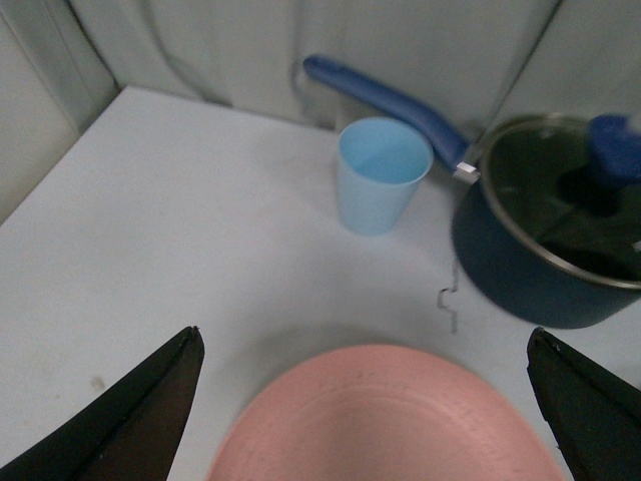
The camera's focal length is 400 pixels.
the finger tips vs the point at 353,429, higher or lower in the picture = higher
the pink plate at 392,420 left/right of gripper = right
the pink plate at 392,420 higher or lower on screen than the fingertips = lower
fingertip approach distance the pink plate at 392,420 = 11 cm
